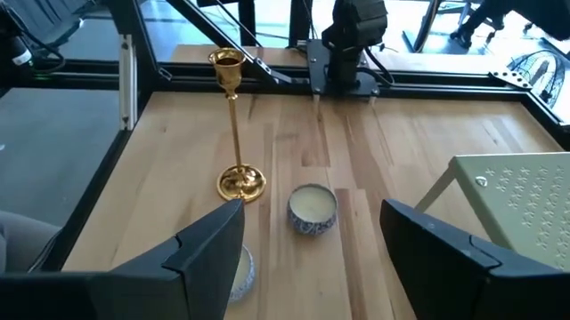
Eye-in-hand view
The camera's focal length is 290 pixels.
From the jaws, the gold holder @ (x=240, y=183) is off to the left as seen in the photo.
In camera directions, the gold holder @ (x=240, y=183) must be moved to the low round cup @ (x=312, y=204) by 9.3 cm to the right, 2.2 cm down and 3.8 cm back.
